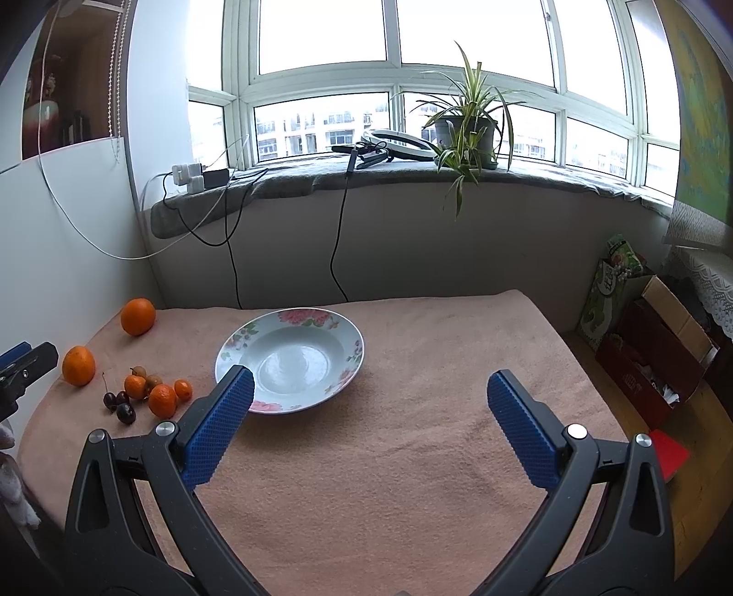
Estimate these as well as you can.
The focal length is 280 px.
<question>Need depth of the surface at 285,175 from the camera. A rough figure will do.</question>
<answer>Roughly 20 inches.</answer>
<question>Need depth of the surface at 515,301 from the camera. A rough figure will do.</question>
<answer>Roughly 16 inches.</answer>
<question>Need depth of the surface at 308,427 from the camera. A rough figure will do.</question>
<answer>Roughly 10 inches.</answer>
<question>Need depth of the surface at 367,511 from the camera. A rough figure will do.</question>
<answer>Roughly 7 inches.</answer>
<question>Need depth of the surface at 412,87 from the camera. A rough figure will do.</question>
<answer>Roughly 39 inches.</answer>
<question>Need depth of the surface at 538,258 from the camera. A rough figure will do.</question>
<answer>Roughly 23 inches.</answer>
